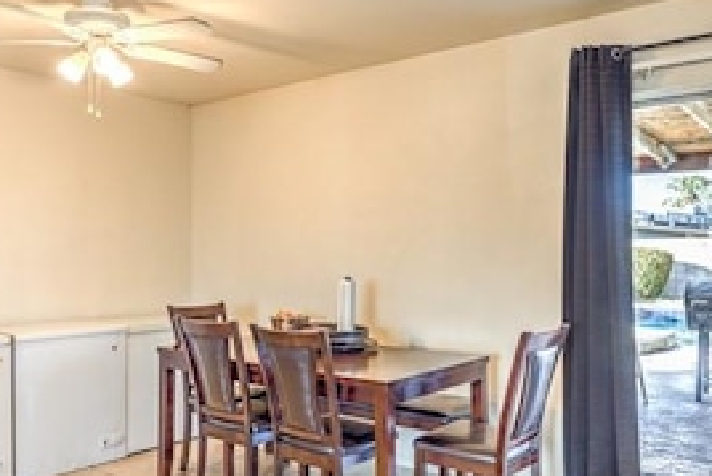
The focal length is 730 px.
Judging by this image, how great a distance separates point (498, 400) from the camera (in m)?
3.94

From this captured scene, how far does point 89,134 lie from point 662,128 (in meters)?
3.52

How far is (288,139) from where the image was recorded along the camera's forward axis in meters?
4.96

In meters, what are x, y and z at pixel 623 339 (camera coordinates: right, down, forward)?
(1.21, 0.47, 3.43)

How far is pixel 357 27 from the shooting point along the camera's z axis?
375 cm

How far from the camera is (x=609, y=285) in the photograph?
346 centimetres

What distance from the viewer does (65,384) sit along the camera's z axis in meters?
4.04

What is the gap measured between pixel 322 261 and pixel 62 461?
199cm

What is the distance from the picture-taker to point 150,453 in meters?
4.52

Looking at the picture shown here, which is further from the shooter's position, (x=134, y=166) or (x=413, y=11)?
(x=134, y=166)

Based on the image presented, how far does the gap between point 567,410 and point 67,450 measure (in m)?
2.76

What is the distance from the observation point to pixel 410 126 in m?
4.36

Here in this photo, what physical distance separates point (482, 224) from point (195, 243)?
2.47m

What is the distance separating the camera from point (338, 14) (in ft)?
11.6

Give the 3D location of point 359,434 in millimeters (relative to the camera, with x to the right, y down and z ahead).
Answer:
(6, 925, 3381)

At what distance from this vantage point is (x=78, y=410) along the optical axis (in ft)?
13.5

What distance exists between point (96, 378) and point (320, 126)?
2126 millimetres

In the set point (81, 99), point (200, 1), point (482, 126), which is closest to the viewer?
point (200, 1)

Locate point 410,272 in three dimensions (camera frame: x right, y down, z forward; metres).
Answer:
(0.30, 0.21, 4.33)

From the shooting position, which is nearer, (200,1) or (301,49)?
(200,1)

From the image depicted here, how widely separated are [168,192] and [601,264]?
3.23 m

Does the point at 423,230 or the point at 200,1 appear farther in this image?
the point at 423,230

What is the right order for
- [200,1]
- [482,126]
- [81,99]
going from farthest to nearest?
[81,99] → [482,126] → [200,1]
